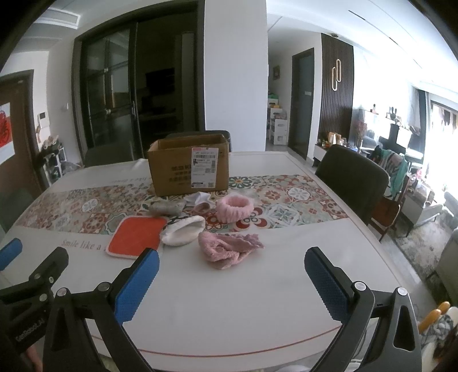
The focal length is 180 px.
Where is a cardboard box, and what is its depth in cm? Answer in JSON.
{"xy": [179, 162], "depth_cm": 47.9}
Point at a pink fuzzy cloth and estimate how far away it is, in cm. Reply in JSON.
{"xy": [225, 251], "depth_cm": 31.5}
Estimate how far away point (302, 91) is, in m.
2.824
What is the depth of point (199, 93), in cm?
140.3
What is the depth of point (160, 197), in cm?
53.0
